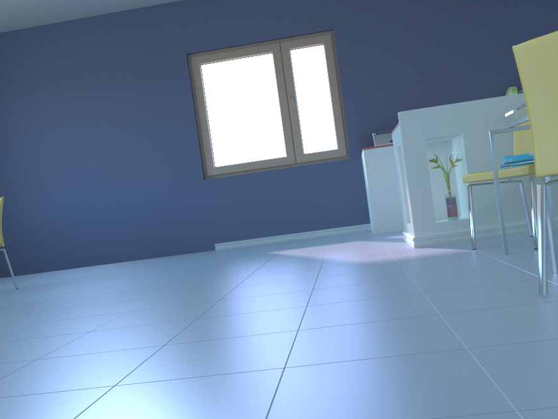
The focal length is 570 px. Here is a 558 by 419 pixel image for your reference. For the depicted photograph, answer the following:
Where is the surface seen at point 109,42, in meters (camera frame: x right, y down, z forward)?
(-1.71, -1.68, 5.81)

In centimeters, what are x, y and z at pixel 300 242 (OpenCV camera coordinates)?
(20, 30, 516)

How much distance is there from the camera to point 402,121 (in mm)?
3337

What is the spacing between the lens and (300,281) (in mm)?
2568

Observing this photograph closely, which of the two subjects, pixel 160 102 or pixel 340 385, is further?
pixel 160 102

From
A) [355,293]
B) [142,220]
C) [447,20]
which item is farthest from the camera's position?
[142,220]

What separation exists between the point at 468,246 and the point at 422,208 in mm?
388

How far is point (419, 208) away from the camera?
3338 millimetres

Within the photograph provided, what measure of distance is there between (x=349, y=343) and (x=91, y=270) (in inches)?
168

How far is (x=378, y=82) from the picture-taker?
18.1 feet

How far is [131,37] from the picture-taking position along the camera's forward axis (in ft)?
19.0

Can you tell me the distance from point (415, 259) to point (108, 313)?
1.45 m

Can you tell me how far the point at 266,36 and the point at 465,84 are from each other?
1971 mm

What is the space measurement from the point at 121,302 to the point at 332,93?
353 cm

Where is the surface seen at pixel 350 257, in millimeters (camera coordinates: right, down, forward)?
(412, 278, 3279)

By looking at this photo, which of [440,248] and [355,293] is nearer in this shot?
[355,293]

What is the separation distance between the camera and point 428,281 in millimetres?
2095

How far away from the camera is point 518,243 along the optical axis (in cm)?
286

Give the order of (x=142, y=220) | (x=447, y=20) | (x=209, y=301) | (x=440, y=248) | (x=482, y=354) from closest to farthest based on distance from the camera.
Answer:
(x=482, y=354)
(x=209, y=301)
(x=440, y=248)
(x=447, y=20)
(x=142, y=220)

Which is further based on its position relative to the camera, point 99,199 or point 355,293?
point 99,199

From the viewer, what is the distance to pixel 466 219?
10.8 feet

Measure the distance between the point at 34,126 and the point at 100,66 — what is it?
926 mm

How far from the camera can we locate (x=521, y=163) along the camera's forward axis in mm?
2731
